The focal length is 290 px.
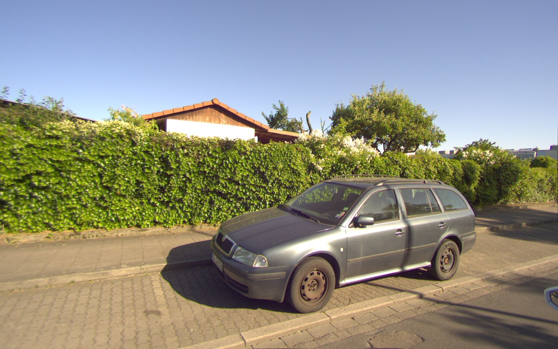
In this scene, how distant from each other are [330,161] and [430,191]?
3473mm

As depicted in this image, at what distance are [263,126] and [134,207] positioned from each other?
6.62 meters

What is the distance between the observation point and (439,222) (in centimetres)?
429

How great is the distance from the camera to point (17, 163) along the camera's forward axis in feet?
15.4

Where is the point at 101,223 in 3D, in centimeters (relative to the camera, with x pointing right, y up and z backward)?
(-340, -86, -542)

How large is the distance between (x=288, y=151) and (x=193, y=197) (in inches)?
96.9

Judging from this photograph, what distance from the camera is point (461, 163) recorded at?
10913 mm

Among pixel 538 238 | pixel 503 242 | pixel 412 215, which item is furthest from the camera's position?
pixel 538 238

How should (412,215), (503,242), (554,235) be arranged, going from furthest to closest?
(554,235) > (503,242) > (412,215)

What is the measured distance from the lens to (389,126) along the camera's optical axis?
36.9ft

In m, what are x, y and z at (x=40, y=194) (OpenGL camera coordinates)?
(-4.24, -0.30, -5.03)

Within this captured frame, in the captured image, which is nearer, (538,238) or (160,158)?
(160,158)

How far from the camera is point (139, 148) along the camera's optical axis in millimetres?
5613

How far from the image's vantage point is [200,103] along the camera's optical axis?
33.3ft

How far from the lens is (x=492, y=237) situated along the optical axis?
287 inches

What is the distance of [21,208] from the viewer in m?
4.93

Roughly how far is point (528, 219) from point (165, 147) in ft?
37.8

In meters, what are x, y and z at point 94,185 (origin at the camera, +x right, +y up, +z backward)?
(-3.50, -0.16, -5.36)

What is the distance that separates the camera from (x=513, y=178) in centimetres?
1246

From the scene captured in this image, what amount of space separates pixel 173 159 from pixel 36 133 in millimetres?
2298

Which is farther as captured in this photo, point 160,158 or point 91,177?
point 160,158

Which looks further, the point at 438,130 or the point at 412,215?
the point at 438,130

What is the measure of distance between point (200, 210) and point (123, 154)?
1.89 m
